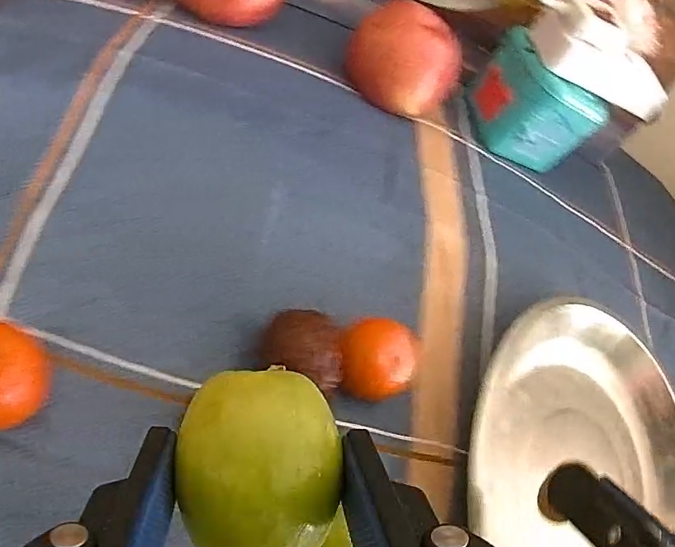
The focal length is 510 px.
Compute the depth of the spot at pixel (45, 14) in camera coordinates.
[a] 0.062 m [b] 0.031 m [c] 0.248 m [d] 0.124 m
[c]
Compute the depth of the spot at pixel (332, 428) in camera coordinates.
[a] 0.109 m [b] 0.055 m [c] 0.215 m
[a]
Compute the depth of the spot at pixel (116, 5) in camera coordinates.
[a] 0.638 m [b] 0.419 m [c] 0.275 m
[c]
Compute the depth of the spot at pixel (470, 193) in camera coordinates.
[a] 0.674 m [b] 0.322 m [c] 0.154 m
[b]
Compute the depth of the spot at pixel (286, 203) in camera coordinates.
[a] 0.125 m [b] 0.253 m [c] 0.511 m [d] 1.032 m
[b]
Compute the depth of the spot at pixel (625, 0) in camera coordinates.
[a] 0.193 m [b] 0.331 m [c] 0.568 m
[b]
